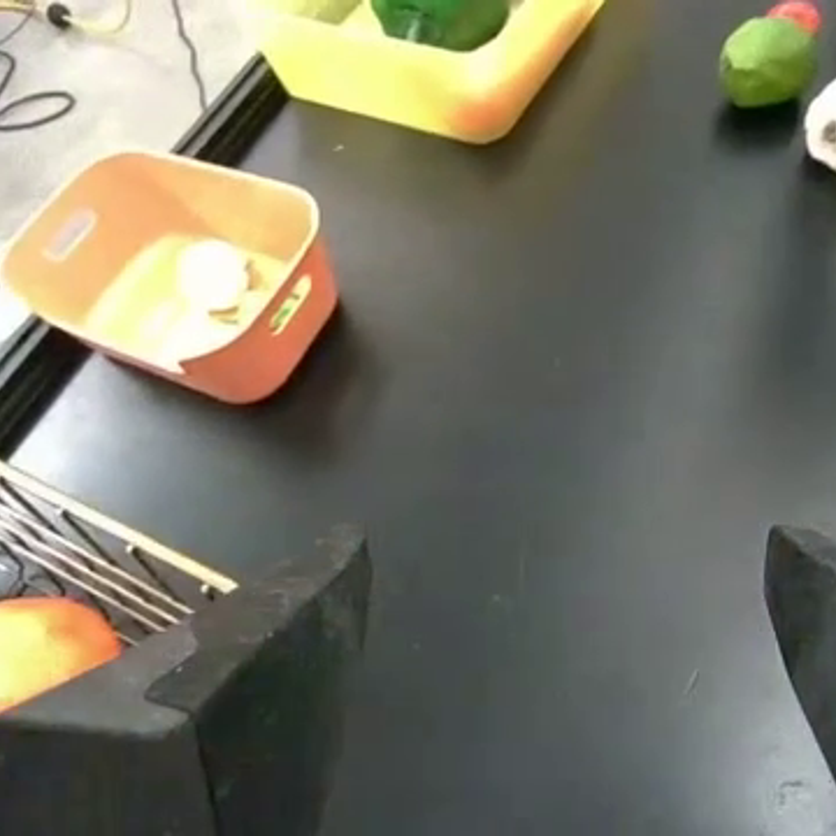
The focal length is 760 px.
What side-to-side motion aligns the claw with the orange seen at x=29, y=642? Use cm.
18.0 centimeters to the left
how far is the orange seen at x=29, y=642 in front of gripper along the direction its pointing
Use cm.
around 12.6 centimeters
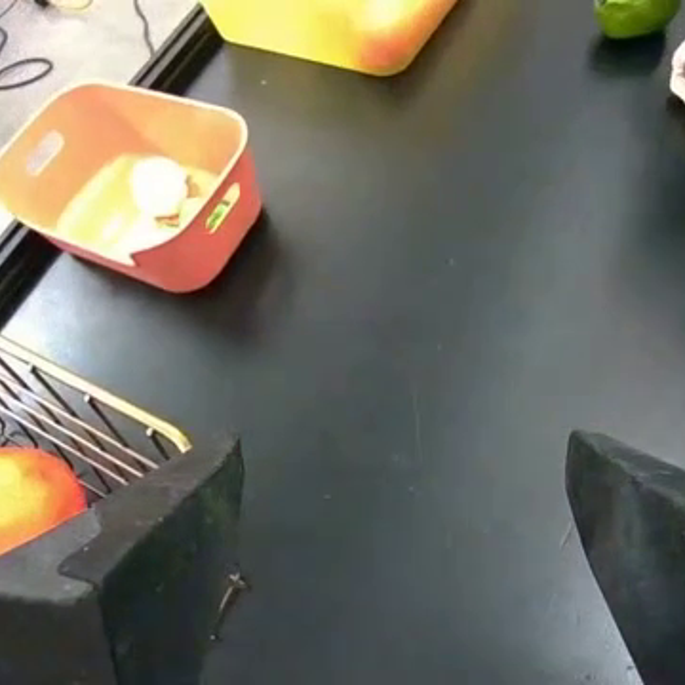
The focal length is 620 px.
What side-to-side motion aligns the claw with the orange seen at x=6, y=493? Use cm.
15.7 centimeters to the left
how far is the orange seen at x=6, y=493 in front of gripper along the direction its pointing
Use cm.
around 12.6 centimeters
